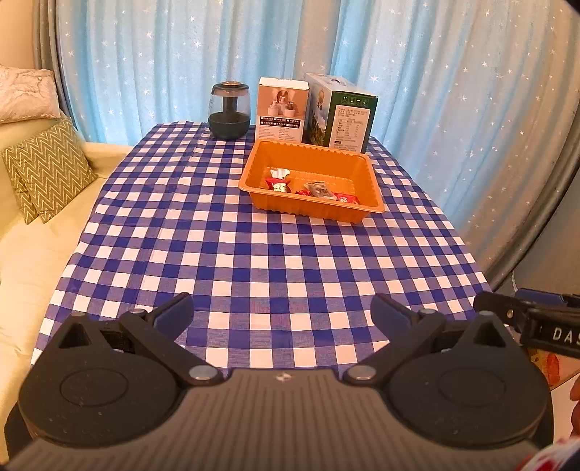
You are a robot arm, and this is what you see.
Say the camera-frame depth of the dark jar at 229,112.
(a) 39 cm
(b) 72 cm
(b) 72 cm
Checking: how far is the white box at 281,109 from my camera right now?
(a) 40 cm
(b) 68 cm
(b) 68 cm
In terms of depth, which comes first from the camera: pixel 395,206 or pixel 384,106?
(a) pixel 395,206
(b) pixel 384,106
(a) pixel 395,206
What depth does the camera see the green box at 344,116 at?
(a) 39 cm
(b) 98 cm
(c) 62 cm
(c) 62 cm
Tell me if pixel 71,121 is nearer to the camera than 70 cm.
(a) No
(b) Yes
(a) No
